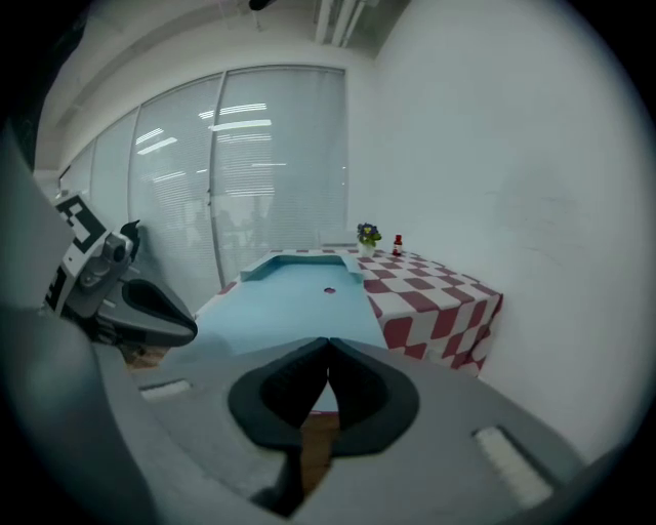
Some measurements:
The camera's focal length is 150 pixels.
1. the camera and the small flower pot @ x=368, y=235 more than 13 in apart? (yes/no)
yes
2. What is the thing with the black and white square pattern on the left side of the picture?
It is another robot gripper with a printed marker attached to it.
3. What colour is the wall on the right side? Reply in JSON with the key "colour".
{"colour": "white"}
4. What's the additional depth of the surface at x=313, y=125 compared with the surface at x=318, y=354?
35.4 in
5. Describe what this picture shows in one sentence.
A fisheye view past a gripper's black fingers shows a table with a red and white checked cloth and a light blue surface, with a small potted plant and a small red bottle at the back, in a white room with large blinds-covered windows.
